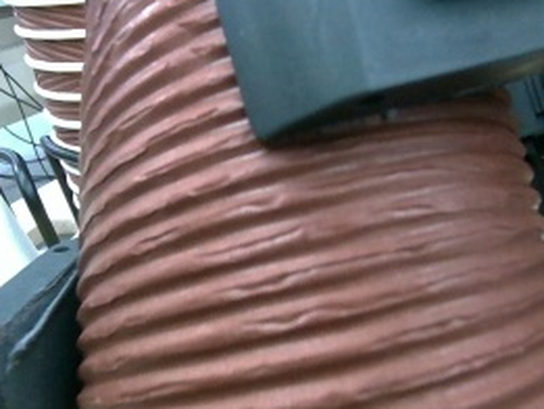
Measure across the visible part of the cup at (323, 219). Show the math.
True size ~ 6.5 cm
Edges: (84, 219), (540, 219)
Size in pixels = 540 - 84 = 456 px
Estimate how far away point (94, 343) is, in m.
0.062
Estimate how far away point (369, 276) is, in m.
0.050
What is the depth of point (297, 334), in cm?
4.9
